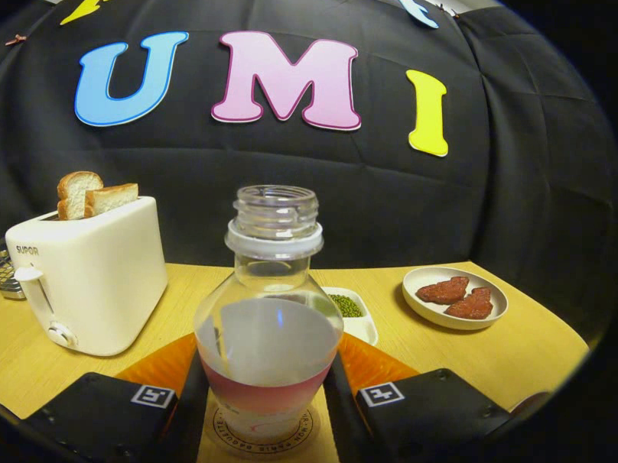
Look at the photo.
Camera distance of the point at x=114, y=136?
15.1 in

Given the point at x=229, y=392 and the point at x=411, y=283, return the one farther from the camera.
the point at x=411, y=283

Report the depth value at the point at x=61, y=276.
4.8 in

